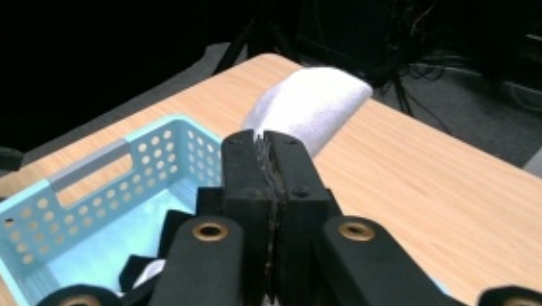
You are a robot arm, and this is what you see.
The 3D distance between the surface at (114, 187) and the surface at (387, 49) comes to 157.7 cm.
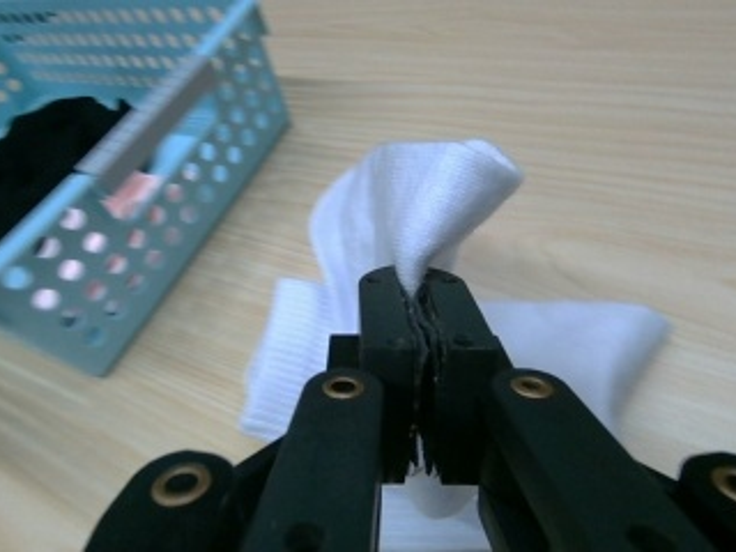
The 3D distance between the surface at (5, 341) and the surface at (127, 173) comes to 13.8 cm.
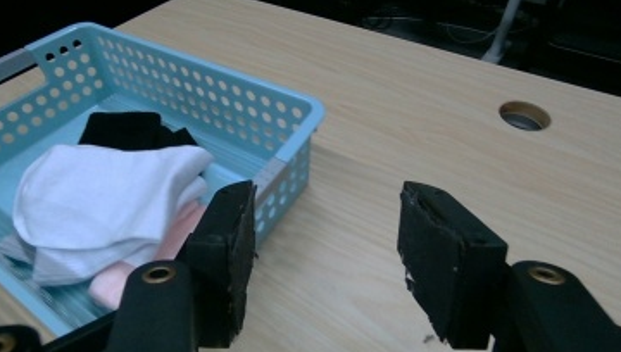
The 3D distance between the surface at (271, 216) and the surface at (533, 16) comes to 182.6 cm.
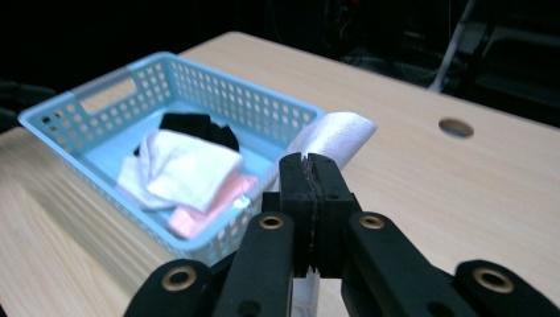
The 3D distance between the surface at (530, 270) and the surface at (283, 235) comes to 33.4 cm.
